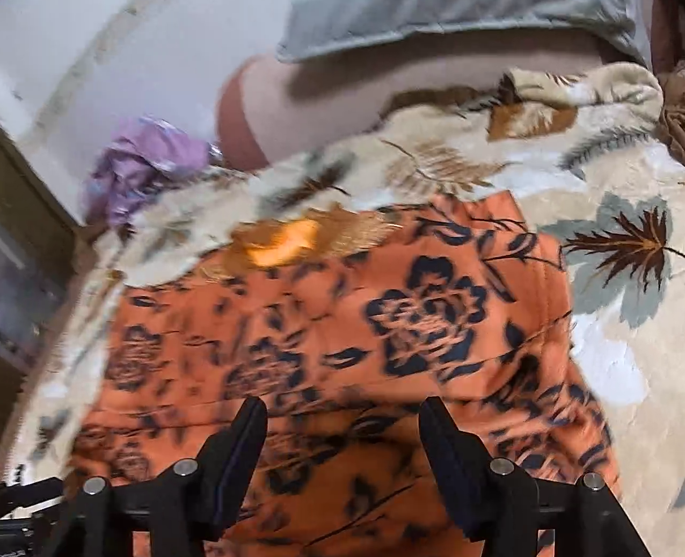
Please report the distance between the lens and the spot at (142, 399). roughly 25.4 cm
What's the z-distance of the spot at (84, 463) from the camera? roughly 20.9 cm
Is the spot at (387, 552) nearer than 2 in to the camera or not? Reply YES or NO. NO
